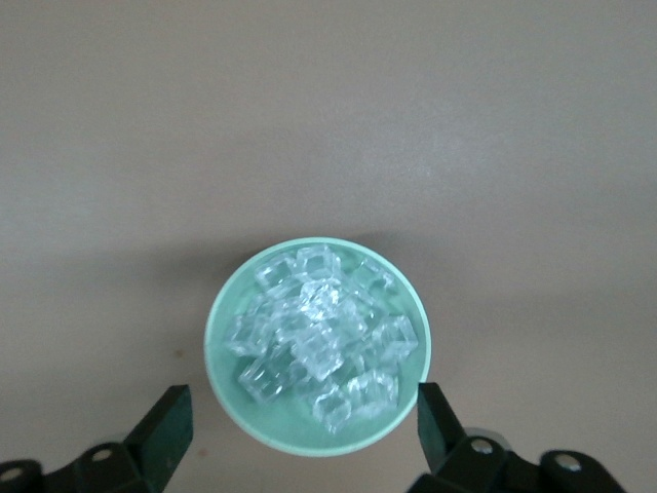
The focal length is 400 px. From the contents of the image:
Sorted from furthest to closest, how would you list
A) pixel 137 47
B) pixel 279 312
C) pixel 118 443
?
pixel 137 47 → pixel 279 312 → pixel 118 443

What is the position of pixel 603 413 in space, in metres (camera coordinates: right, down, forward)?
(0.205, 0.124, 0.296)

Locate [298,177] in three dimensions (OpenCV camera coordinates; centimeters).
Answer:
(-2.3, -5.0, 27.9)

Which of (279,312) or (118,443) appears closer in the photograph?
(118,443)

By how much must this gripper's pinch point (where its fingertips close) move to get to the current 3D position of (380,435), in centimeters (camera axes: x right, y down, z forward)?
(4.1, 5.4, 7.5)

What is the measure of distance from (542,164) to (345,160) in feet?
0.454

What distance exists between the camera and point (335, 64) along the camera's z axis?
0.888 ft

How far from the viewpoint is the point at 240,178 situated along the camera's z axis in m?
0.279

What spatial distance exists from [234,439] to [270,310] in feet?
0.403

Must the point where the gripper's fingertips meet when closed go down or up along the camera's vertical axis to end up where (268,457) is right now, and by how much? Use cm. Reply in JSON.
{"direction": "down", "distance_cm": 10.0}

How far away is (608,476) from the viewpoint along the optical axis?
0.305 ft

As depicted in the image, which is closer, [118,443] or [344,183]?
[118,443]

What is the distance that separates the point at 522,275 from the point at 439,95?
5.54 inches

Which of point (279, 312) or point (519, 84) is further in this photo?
point (519, 84)

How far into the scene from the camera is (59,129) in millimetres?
277

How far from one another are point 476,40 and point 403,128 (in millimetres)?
77

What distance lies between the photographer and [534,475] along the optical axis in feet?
0.327

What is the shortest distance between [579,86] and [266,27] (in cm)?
21.9

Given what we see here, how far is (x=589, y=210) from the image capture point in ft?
0.918

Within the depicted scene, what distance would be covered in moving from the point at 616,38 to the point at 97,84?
0.357 m

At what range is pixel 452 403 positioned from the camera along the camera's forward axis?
29.6 cm

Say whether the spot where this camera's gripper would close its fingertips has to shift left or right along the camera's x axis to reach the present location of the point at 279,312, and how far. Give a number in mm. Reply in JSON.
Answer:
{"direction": "left", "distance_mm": 21}

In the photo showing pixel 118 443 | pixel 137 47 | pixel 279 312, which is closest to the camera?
pixel 118 443

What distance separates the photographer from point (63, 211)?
0.928ft

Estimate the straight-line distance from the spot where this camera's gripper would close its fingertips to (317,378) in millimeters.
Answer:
95

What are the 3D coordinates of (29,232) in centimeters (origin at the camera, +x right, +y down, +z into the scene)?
(-21.8, -1.1, 28.5)

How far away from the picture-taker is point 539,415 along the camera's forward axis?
296mm
